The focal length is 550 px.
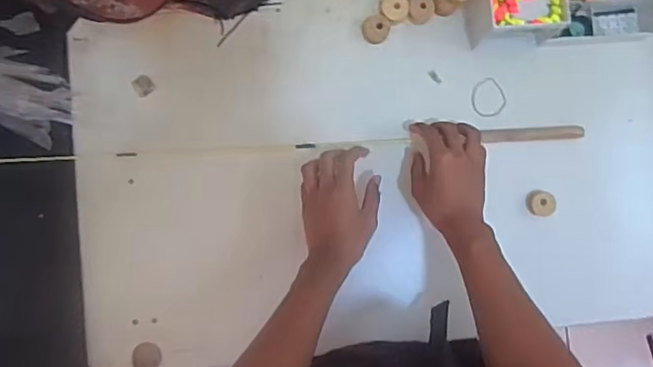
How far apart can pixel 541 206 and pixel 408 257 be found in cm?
17.6

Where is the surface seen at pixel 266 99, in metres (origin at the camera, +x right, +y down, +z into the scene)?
(-0.076, -0.108, 0.712)

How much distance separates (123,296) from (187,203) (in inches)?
5.16

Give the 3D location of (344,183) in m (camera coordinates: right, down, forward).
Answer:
(0.020, 0.000, 0.602)

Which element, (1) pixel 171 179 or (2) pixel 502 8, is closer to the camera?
(2) pixel 502 8

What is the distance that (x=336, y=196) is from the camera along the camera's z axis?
598 mm

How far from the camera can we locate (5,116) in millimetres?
676

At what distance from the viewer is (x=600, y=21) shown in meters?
0.694

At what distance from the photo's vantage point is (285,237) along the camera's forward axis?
68.7 centimetres

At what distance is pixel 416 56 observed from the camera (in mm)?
695

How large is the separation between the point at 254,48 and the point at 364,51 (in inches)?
5.47

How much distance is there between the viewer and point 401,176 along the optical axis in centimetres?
69.8

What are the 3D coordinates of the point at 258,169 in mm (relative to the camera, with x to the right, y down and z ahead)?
(-83, -18, 686)

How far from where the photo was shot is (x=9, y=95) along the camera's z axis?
66.7 cm

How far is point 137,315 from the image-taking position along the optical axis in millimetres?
695

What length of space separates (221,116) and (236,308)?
0.784 feet

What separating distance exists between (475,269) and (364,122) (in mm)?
257

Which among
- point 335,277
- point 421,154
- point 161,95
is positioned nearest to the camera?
point 335,277

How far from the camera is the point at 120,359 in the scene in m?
0.690

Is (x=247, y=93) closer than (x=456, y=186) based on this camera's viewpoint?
No

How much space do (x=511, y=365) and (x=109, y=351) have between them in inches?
18.62

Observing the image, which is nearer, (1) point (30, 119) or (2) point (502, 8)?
(2) point (502, 8)

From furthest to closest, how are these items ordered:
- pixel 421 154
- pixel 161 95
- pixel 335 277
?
pixel 161 95 > pixel 421 154 > pixel 335 277
